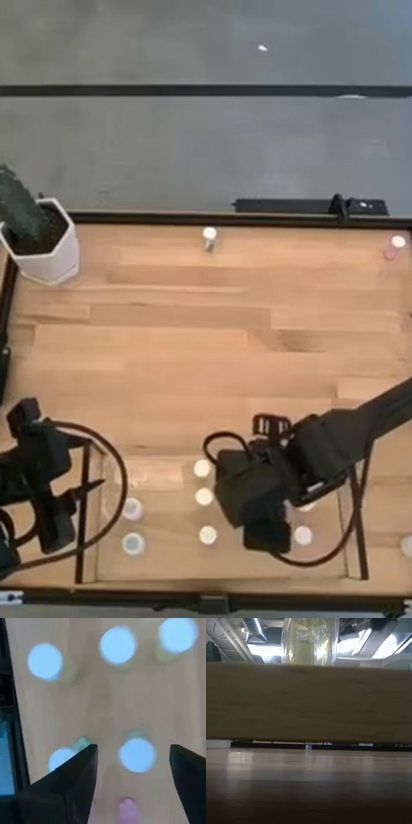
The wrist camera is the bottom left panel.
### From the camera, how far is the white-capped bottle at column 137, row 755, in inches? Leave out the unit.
5.8

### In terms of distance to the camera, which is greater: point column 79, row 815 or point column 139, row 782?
point column 139, row 782

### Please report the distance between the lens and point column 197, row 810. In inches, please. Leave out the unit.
3.0

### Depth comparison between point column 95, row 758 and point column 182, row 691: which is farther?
point column 182, row 691

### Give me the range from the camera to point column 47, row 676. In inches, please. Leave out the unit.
6.0

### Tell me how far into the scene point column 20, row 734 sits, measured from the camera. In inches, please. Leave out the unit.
10.7

